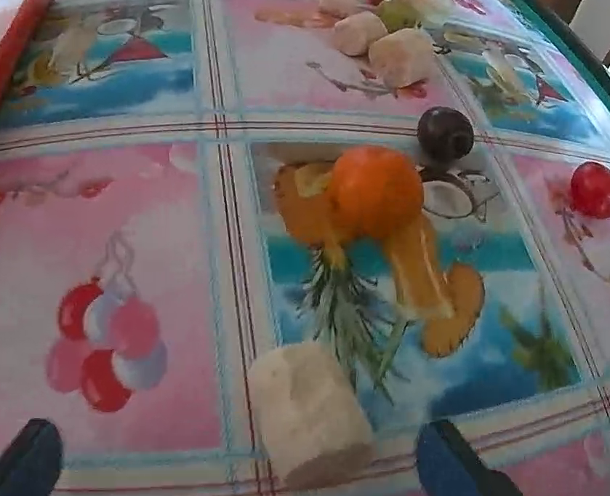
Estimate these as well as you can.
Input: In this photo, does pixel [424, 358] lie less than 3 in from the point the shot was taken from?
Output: No.
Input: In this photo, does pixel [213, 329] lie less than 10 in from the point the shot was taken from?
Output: Yes.
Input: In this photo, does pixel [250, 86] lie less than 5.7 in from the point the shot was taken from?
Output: No.
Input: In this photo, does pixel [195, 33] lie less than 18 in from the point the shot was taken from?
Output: Yes.
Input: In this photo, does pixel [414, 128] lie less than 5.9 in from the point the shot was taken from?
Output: No.
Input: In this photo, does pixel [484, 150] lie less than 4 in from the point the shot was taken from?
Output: No.
